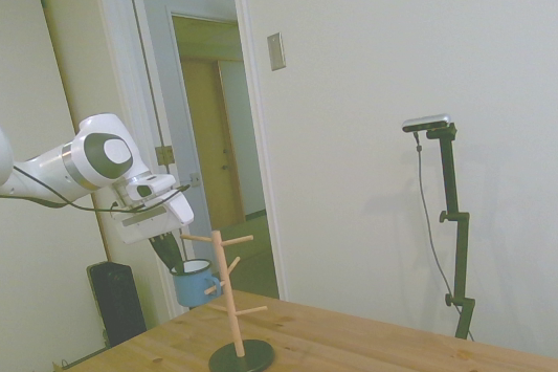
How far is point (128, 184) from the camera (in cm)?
80.3
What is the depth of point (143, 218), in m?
0.850
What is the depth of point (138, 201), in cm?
82.6
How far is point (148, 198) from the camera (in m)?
0.809
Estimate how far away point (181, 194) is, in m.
0.825
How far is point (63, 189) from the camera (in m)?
0.728
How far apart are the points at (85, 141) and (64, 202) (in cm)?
13.6
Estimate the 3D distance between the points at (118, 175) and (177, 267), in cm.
23.4
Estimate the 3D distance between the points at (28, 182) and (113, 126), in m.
0.181
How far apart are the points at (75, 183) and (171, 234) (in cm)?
21.0
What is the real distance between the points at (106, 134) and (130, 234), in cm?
23.2
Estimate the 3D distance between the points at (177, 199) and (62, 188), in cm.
19.7
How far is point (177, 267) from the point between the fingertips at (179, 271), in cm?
1.9
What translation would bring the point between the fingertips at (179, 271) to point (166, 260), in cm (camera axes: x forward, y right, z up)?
-1.7, -2.2, 2.6
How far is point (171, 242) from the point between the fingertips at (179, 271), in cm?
7.1
